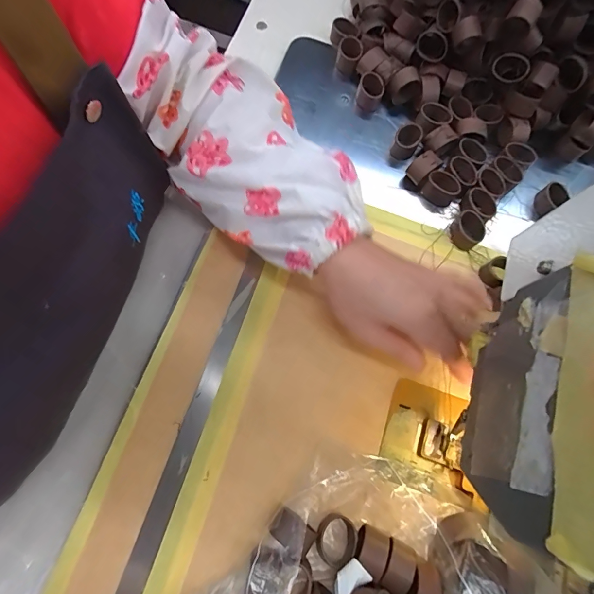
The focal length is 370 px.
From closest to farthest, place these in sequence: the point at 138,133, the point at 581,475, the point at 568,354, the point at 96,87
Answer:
the point at 581,475
the point at 568,354
the point at 96,87
the point at 138,133

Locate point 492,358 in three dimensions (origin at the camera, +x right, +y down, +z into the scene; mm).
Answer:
(95, 30, 181)

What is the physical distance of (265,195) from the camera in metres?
0.249

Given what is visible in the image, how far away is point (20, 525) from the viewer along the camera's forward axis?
267 mm

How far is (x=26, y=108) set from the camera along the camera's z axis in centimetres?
17.4

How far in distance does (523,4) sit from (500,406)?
1.155ft

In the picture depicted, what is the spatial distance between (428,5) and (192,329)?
39.8 centimetres

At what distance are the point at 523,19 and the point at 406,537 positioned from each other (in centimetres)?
43.3

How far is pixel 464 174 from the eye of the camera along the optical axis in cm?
35.5

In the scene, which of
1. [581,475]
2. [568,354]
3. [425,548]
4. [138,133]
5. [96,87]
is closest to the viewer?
[581,475]

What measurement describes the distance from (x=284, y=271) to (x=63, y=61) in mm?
201

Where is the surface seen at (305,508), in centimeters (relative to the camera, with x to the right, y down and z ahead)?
(0.6, 15.5, 27.5)

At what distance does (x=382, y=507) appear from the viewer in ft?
0.924

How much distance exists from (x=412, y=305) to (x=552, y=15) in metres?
0.316

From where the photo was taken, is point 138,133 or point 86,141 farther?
point 138,133

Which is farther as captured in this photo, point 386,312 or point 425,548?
point 425,548

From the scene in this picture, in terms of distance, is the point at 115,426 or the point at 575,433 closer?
the point at 575,433

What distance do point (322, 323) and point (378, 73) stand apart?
0.264 meters

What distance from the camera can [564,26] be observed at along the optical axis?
0.344m

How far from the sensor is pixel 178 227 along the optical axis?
1.104 ft

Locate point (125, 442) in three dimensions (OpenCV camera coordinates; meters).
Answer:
(-0.127, 0.108, 0.278)

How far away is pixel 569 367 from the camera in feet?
0.443

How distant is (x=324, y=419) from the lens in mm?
299
